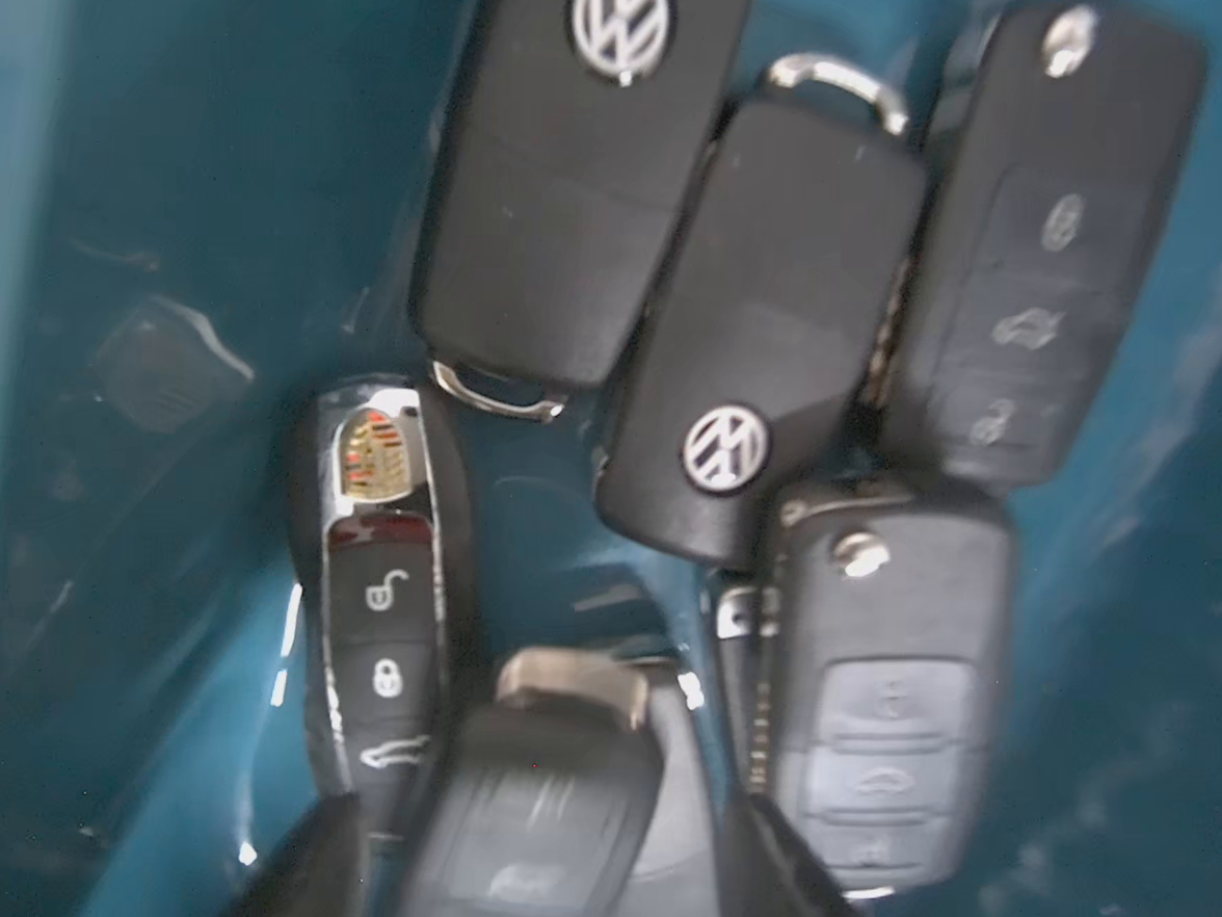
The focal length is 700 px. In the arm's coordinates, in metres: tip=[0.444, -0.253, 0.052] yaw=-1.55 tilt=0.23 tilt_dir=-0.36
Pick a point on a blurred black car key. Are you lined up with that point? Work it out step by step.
Blurred black car key: pixel (517, 849)
Spot straight below the gripper: (549, 816)
Gap right in the picture ≈ -0.004 m
Gap up in the picture ≈ -0.004 m
Picture right, in the arm's axes = (cos(yaw), sin(yaw)) = (cos(-1.55), sin(-1.55)) = (0.021, -1.000)
Picture up, in the arm's axes = (-sin(yaw), cos(yaw)) = (1.000, 0.021)
Move = gap right * picture right + gap up * picture up = -0.004 * (0.021, -1.000) + (-0.004) * (1.000, 0.021) = (-0.004, 0.004) m
Target = tip + move = (0.444, -0.253) + (-0.004, 0.004) = (0.440, -0.249) m
Distance to move = sqrt((-0.004)^2 + 0.004^2) = 0.006 m
Lined up (within 0.02 m)? 0.006 < 0.02, so yes
